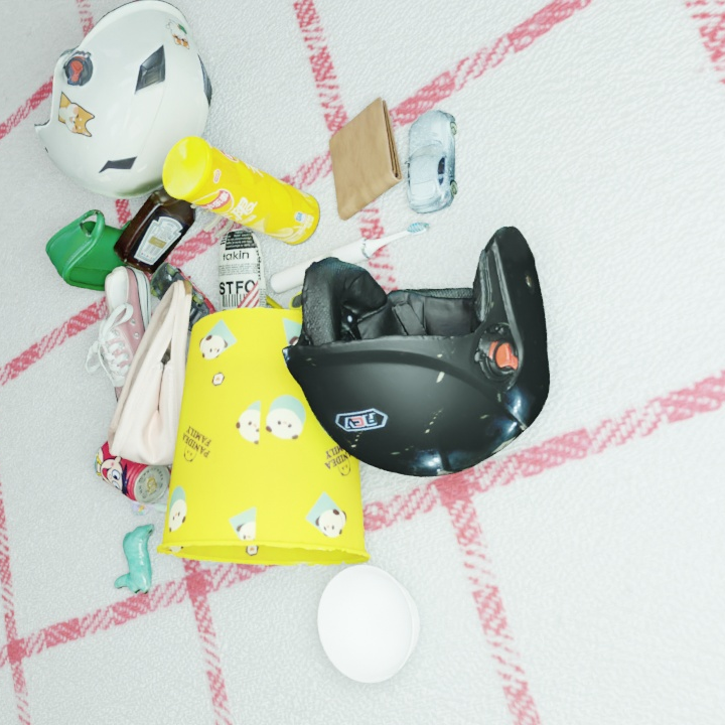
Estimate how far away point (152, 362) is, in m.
1.119
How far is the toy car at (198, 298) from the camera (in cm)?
126.0
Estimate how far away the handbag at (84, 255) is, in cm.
133.2
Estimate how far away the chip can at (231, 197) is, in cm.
109.8
